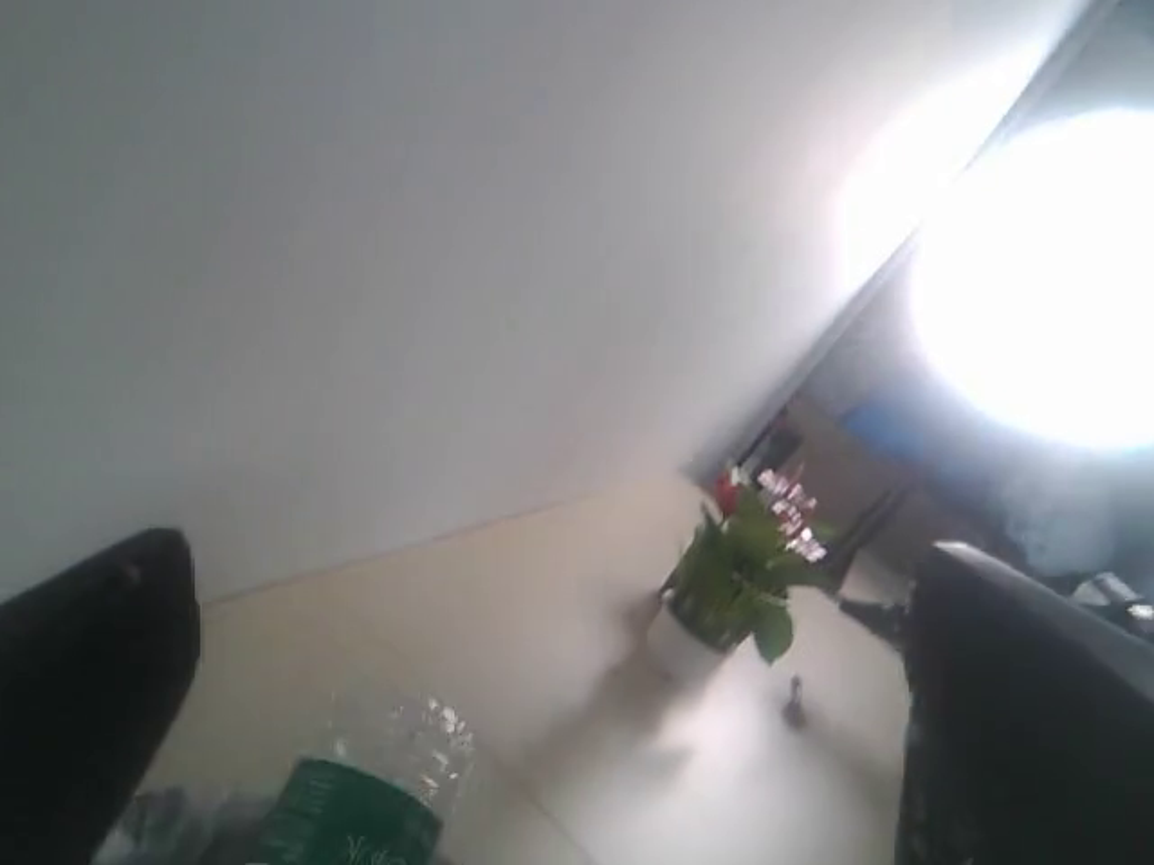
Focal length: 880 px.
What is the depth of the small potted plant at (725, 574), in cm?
115.0
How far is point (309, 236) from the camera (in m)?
0.583
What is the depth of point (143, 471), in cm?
61.4
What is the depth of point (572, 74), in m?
0.687
